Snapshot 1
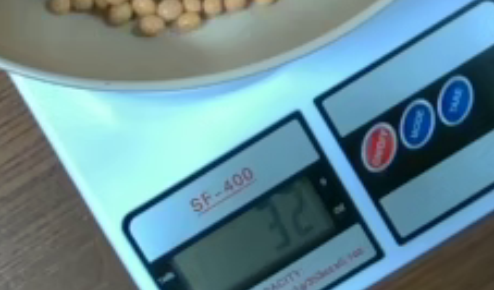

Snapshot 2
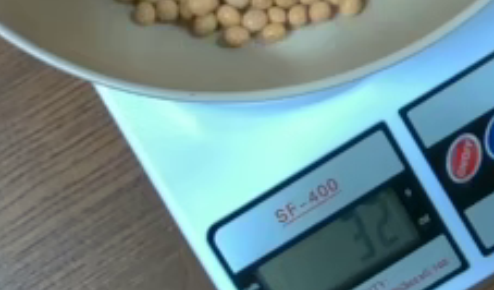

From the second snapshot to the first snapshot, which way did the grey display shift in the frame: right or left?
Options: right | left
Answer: left
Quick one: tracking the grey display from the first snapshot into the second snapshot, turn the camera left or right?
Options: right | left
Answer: right
